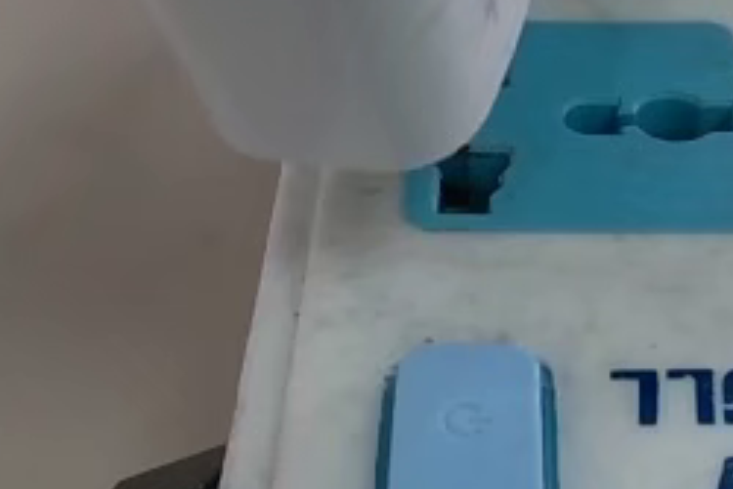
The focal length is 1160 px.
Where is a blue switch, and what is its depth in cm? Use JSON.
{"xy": [461, 458], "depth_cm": 8.3}
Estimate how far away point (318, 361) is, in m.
0.094
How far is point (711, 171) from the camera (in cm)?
10.9
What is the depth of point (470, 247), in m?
0.102
